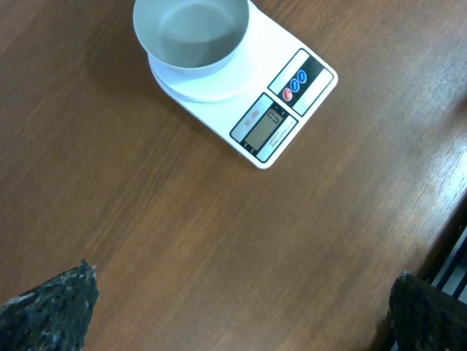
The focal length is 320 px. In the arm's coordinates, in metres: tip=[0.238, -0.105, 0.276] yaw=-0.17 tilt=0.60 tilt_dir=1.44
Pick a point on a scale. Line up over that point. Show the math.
Scale: pixel (255, 101)
Spot straight below the gripper: (252, 238)
Offset right in the picture ~ 0.002 m
Offset up in the picture ~ 0.161 m
Picture right, in the arm's axes = (cos(yaw), sin(yaw)) = (cos(-0.17), sin(-0.17)) = (0.986, -0.169)
Picture up, in the arm's axes = (-sin(yaw), cos(yaw)) = (0.169, 0.986)
Move = offset right * picture right + offset up * picture up = 0.002 * (0.986, -0.169) + 0.161 * (0.169, 0.986) = (0.029, 0.158) m
Goal = tip + move = (0.238, -0.105) + (0.029, 0.158) = (0.267, 0.053) m
Distance to move = sqrt(0.029**2 + 0.158**2) = 0.161 m
Already lined up (within 0.02 m)? 0.161 >= 0.02, so no
